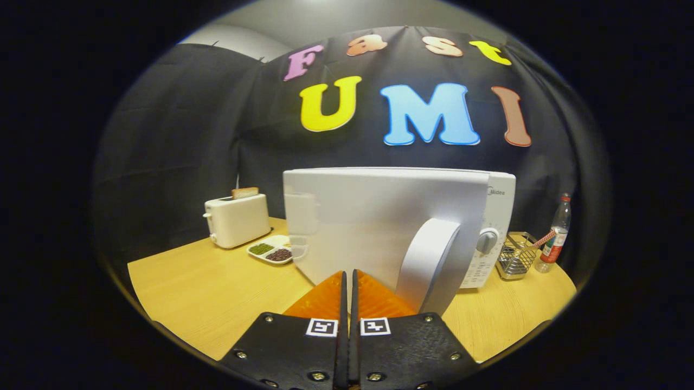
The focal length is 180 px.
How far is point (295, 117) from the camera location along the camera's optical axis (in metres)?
0.72

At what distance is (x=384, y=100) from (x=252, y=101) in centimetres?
78.5

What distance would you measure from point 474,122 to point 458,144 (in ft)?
0.42

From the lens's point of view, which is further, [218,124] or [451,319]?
[218,124]

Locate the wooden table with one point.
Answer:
[206, 292]

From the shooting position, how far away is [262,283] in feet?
0.98

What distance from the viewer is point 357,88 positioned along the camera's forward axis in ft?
1.97

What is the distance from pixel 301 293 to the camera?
10.91 inches

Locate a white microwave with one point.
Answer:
(379, 217)

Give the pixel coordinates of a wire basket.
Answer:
(515,256)

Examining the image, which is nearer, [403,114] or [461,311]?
[461,311]

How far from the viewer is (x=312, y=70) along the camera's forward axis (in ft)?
2.19

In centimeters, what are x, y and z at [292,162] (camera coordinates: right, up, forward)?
(-27.0, 20.4, 76.0)

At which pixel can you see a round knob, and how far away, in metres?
(487,240), 0.201 metres

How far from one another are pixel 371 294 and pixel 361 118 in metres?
0.67

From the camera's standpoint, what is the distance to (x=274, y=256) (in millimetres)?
407

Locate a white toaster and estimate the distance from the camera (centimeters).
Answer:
(236,219), 46.0 centimeters

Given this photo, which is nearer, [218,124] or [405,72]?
[405,72]

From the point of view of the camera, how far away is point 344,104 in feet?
2.07

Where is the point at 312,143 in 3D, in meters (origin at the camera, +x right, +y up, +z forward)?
(-0.167, 0.287, 0.707)

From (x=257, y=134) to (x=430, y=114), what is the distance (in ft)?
2.76

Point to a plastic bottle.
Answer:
(560, 235)

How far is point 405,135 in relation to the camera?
1.858ft
